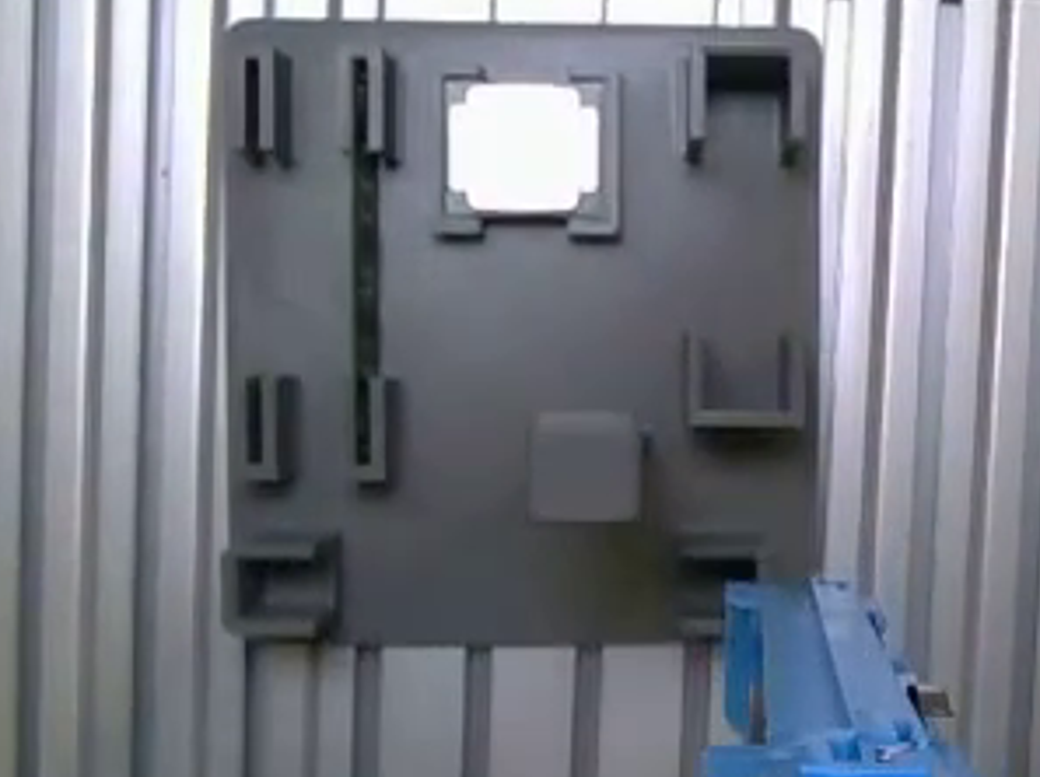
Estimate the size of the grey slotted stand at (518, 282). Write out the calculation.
True span ≈ 21.3 cm
Endpoints: (518, 29), (518, 642)
Span in pixels = 642 - 29 = 613 px
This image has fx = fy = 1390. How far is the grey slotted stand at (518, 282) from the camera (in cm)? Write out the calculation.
Distance = focal length * true span / span in pixels = 1390 * 21.3 / 613 = 48.3 cm
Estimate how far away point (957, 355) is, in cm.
50.7
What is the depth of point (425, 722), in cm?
49.2
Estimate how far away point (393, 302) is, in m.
0.48
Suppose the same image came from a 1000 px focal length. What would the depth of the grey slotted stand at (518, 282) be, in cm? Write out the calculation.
Distance = focal length * true span / span in pixels = 1000 * 21.3 / 613 = 34.7 cm
